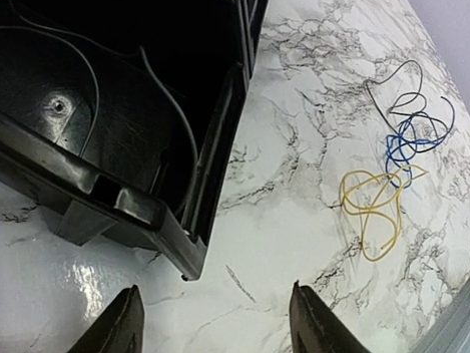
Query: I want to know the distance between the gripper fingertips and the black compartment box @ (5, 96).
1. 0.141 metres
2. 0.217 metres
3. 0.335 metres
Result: 1.
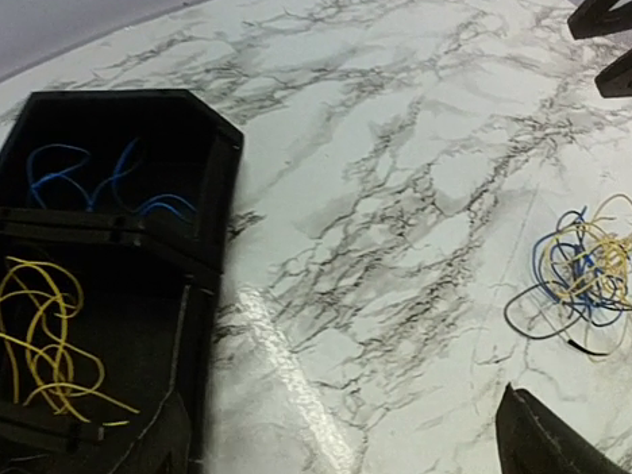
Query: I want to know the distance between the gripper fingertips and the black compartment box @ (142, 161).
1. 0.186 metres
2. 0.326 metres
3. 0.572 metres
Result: 2.
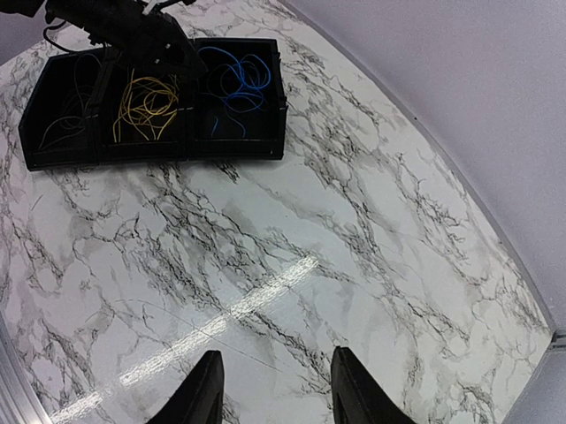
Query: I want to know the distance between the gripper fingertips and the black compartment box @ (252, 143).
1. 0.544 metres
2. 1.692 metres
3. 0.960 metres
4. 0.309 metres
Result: 4.
